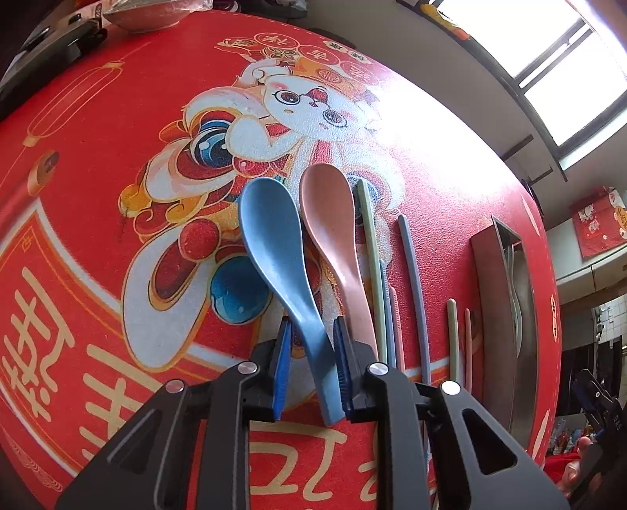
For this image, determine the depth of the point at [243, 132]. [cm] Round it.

The depth is 17 cm.

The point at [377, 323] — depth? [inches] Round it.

6 in or so.

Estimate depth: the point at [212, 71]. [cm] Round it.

Approximately 18 cm.

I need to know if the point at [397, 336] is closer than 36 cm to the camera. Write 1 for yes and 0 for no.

1

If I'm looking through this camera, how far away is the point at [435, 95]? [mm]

894 mm, roughly.

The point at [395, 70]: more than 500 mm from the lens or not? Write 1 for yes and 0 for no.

1

